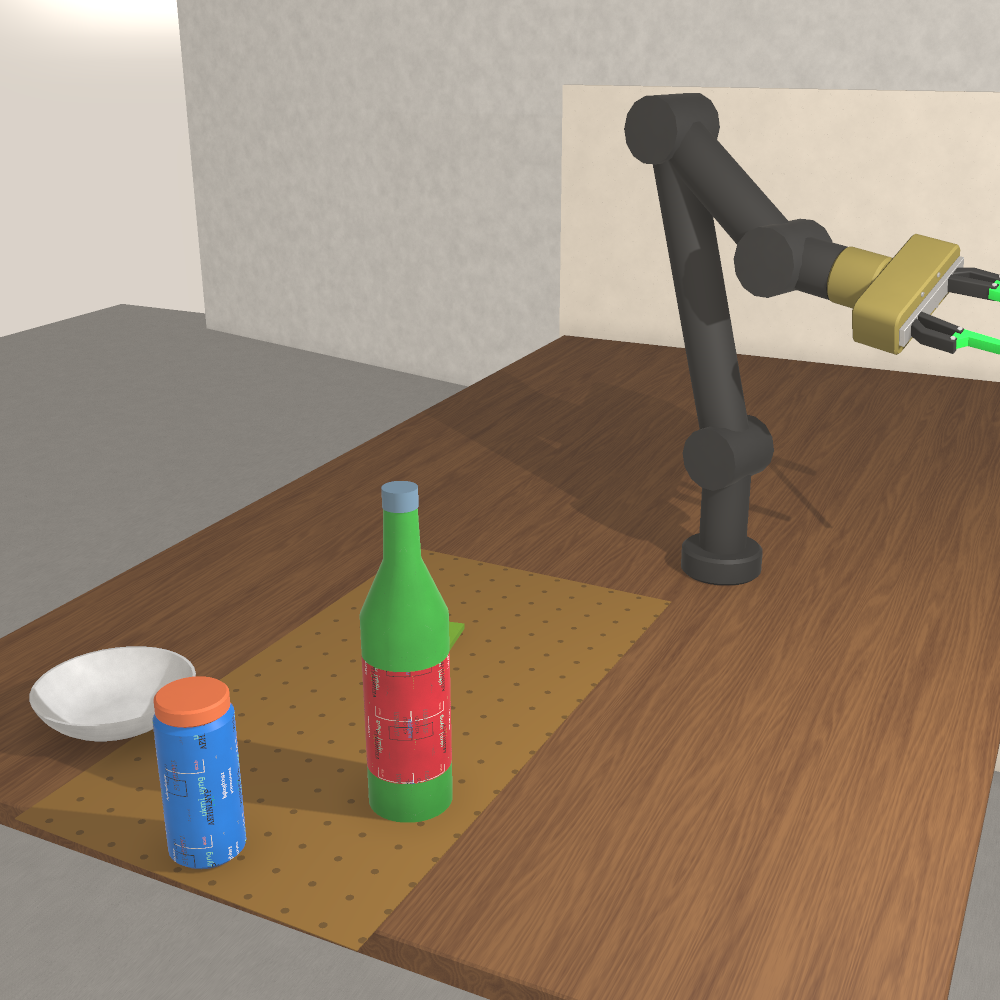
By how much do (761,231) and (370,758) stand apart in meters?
0.707

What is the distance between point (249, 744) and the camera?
1204 millimetres

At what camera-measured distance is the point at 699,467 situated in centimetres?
151.2

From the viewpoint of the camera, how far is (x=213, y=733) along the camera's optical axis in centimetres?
98.1

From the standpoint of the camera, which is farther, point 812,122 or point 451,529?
point 812,122

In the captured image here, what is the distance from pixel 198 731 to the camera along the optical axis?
3.201 feet

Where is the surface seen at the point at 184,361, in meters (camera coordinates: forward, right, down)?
(5.973, -1.529, -0.671)

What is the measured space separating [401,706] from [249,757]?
0.730 feet

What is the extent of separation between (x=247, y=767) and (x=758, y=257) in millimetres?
762

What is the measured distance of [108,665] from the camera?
129.7cm

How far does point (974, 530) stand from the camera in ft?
5.595

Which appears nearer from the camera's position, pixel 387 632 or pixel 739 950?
pixel 739 950

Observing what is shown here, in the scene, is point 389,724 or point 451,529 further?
point 451,529

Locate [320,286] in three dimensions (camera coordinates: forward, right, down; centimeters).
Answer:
(596.6, -86.9, -103.3)

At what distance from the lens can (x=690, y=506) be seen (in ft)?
5.889

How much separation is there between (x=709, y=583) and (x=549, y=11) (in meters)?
3.739

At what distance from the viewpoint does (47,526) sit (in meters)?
4.007
